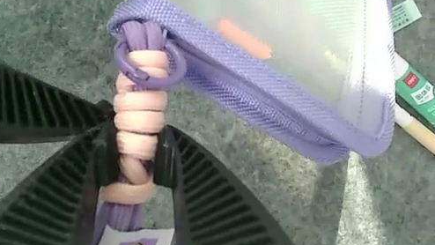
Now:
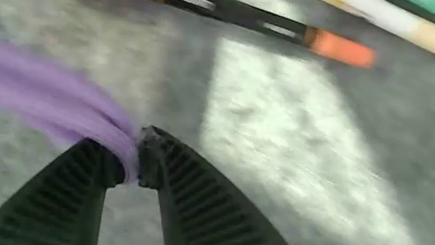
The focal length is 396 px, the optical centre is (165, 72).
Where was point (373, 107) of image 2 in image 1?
[378, 165]
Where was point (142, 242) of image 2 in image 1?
hidden
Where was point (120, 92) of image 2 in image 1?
[229, 113]
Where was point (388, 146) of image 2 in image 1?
[383, 194]
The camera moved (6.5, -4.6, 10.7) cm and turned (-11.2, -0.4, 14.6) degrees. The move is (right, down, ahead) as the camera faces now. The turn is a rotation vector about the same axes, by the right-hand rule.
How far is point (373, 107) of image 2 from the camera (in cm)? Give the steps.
In image 1: (378, 165)
Lens distortion: small
Corrected for the turn = (378, 165) rotated by (11.2, 0.4, -14.6) degrees = (385, 31)
Disparity in y = 31 - 107 = -76 px
Pixels from centre = 31 - 72 = -41 px
Depth = (focal length · move down - pixels from centre · move ahead) / disparity = (396 · (-4.6) - (-41) · 10.7) / (-76) = (-1821.6 - (-438.7)) / (-76) = -1382.9 / (-76) = 18.2 cm
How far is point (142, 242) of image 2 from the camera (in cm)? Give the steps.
In image 1: hidden, so can't triangulate
Estimated depth ≈ 18.0 cm
